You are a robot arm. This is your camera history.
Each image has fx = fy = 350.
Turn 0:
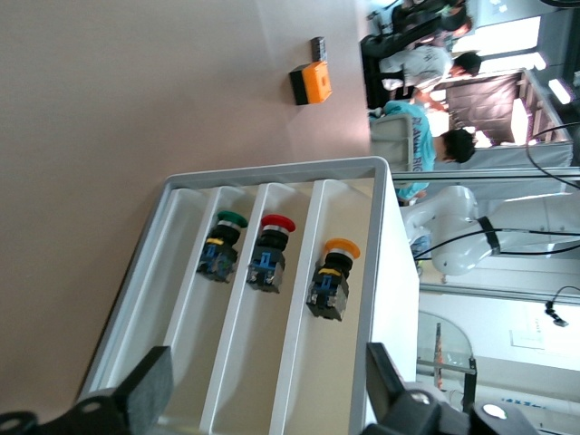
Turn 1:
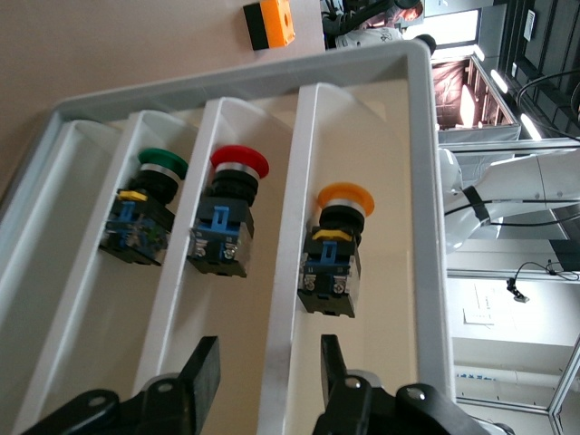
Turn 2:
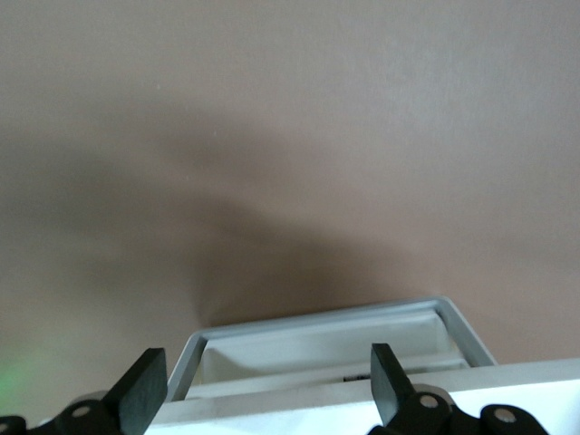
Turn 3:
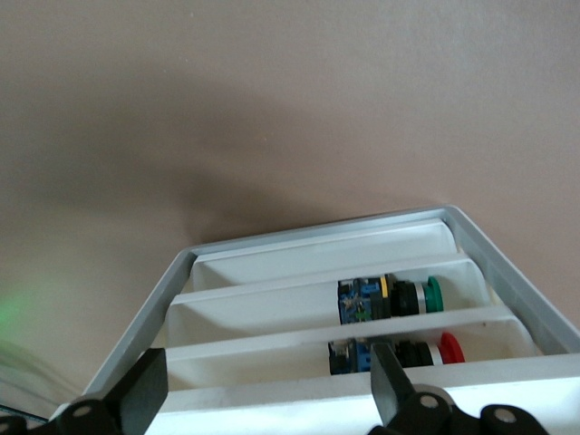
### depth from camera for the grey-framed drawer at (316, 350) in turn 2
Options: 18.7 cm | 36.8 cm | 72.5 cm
36.8 cm

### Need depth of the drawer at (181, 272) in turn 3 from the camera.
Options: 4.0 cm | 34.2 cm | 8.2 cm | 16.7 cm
34.2 cm

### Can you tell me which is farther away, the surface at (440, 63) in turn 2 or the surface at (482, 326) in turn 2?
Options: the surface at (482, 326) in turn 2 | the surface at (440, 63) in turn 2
the surface at (482, 326) in turn 2

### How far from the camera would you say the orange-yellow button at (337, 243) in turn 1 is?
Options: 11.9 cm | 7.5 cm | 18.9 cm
18.9 cm

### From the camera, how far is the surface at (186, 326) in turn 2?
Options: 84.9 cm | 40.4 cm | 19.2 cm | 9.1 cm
40.4 cm

